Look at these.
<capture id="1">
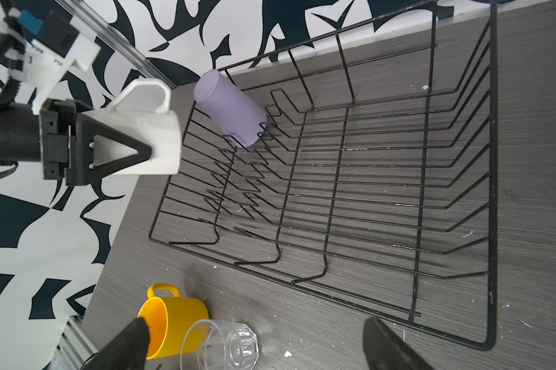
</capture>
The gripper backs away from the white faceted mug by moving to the right.
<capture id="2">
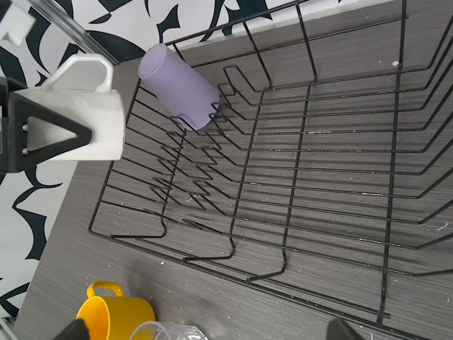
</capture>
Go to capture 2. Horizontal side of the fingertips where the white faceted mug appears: left
